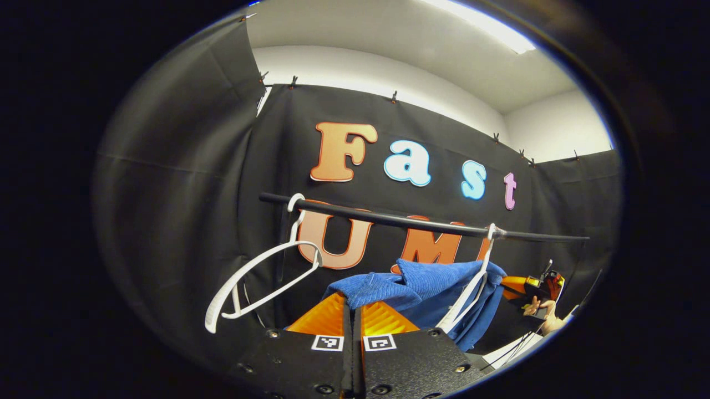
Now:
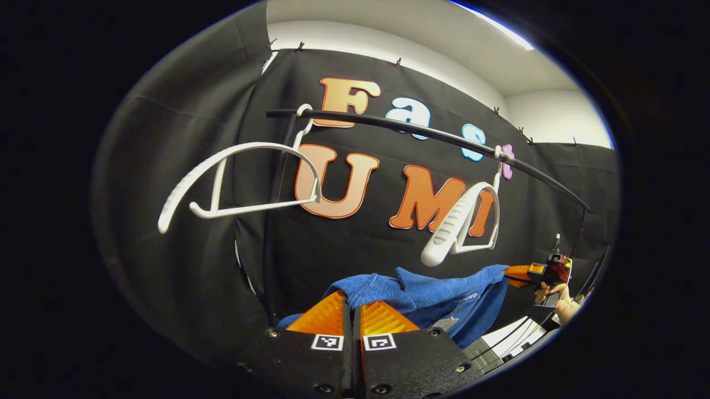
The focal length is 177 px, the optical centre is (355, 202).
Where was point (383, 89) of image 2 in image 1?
[379, 132]
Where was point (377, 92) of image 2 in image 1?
[374, 137]
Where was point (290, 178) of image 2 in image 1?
hidden
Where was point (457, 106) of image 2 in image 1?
[456, 140]
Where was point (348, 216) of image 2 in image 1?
[351, 267]
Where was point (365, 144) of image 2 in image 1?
[364, 198]
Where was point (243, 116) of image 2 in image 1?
[242, 165]
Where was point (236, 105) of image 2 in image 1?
[233, 155]
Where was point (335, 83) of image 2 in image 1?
[331, 129]
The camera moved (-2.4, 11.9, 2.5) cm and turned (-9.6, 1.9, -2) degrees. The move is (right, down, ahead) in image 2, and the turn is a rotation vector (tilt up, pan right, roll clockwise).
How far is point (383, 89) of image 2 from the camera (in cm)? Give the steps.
Same point in image 1: (379, 132)
Lens distortion: too large to triangulate
Depth ≈ 64.4 cm
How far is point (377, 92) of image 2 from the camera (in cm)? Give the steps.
Same point in image 1: (374, 137)
Lens distortion: too large to triangulate
Depth ≈ 64.1 cm
